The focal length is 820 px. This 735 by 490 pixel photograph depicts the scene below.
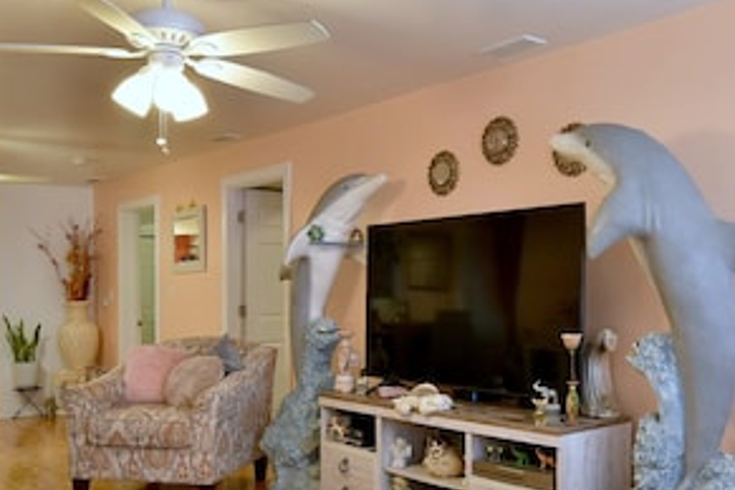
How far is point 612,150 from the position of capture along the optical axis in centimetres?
291

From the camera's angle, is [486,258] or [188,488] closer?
[486,258]

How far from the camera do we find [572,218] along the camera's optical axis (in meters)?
3.34

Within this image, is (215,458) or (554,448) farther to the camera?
(215,458)

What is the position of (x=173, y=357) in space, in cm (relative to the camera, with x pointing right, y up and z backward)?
(-115, -68, -498)

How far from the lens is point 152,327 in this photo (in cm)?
789

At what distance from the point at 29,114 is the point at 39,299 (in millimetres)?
3434

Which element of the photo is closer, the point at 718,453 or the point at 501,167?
the point at 718,453

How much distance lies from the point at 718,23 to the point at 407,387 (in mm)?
2155

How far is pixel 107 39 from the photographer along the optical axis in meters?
3.67

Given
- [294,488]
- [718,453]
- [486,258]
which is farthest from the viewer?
[294,488]

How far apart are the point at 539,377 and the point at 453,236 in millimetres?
833

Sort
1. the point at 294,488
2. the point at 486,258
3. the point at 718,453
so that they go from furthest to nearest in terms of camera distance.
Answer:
the point at 294,488 > the point at 486,258 > the point at 718,453

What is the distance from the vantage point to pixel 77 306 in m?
8.03

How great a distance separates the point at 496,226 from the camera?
12.1 feet

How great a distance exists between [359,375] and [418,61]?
1746 mm

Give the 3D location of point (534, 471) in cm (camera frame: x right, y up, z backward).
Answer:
(66, -90, -319)

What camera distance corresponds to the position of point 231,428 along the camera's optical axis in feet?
14.6

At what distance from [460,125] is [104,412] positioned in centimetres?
243

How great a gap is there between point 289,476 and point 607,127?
8.63 feet

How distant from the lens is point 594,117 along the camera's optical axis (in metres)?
3.58

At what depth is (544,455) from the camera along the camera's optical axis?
316 centimetres

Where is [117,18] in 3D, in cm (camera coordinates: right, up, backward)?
(-77, 70, -266)
